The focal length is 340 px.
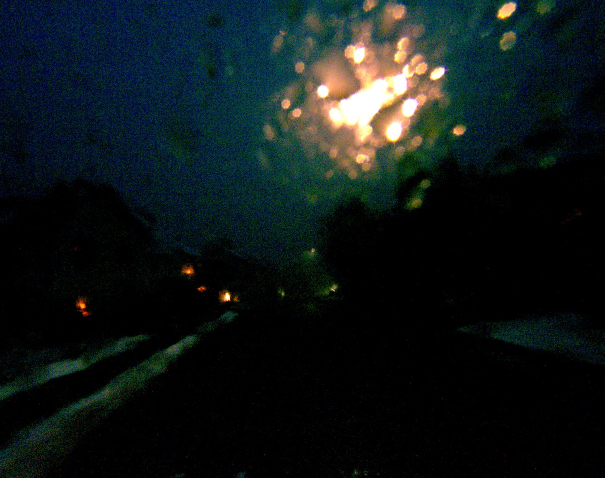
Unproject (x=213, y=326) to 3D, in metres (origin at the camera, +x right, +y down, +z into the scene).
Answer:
(-4.22, 4.03, 15.03)

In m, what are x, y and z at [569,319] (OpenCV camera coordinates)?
(7.58, 2.47, 11.22)

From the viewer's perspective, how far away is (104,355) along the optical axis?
797 centimetres

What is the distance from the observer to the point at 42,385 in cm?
522

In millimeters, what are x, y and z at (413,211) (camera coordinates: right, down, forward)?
(8994, -2076, 32118)

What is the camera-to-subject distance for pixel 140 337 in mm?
11242

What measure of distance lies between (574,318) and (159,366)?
1174 centimetres

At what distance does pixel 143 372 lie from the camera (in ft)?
21.3

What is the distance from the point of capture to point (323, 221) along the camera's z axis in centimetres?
4742

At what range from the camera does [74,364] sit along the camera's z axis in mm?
6704

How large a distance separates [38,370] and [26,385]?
1050 mm

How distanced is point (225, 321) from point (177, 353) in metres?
9.44

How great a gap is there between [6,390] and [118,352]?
3.85 metres

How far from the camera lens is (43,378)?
550 cm

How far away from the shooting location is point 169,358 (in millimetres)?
7963

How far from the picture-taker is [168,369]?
23.0 ft
